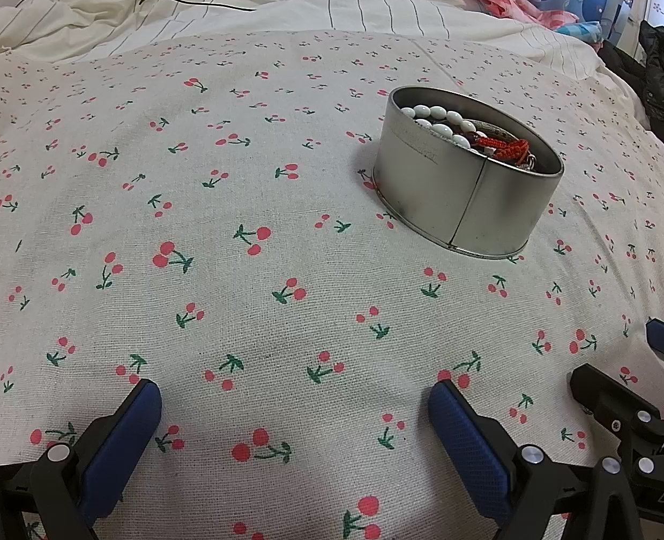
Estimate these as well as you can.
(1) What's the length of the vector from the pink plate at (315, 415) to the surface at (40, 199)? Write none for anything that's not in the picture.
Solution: none
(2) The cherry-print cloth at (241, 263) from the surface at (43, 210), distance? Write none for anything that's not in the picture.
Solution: about 129 mm
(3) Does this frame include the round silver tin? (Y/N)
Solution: Y
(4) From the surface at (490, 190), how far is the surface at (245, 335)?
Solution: about 110 mm
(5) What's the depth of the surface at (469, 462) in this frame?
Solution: about 70 mm
